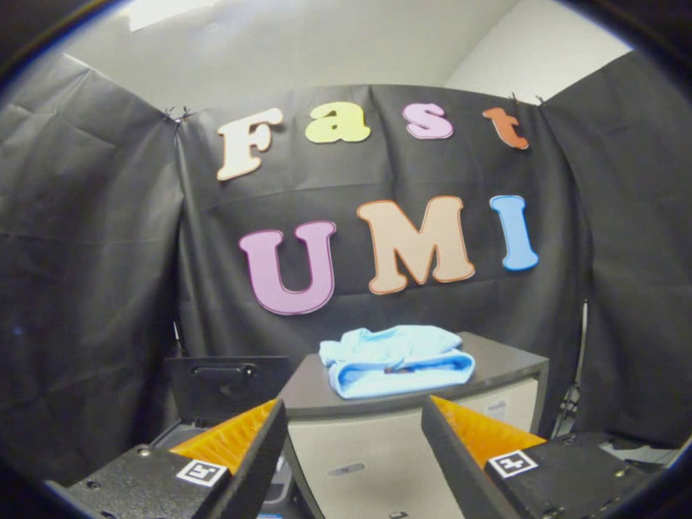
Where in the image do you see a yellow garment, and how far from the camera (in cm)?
I don't see any yellow garment in this image.
Which one's further back, point column 242, row 164 or the folded light-blue garment?
point column 242, row 164
Is a dark raised lid in the frame? Answer yes or no.
yes
